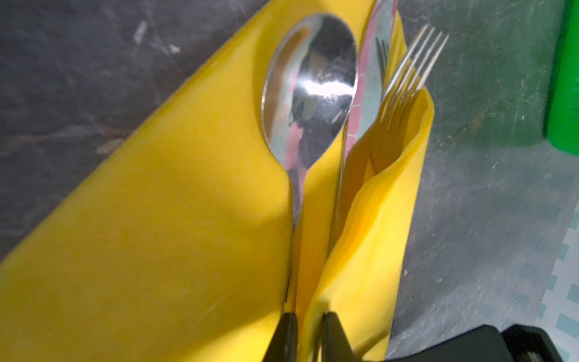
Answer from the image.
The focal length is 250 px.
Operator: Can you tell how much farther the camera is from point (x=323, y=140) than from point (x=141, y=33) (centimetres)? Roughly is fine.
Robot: The range offset of point (x=323, y=140) beyond point (x=141, y=33) is 3 cm.
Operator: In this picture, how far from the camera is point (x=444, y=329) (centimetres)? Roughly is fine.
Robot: Seen from the camera, point (x=444, y=329) lies at a depth of 21 cm.
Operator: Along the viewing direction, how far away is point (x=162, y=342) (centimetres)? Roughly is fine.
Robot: The depth of point (x=162, y=342) is 8 cm.
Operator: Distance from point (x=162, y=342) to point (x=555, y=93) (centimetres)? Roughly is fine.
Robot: The 3D distance between point (x=555, y=93) and point (x=162, y=342) comes to 32 cm.
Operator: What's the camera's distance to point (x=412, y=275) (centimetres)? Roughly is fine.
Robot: The photo places point (x=412, y=275) at a depth of 16 cm.
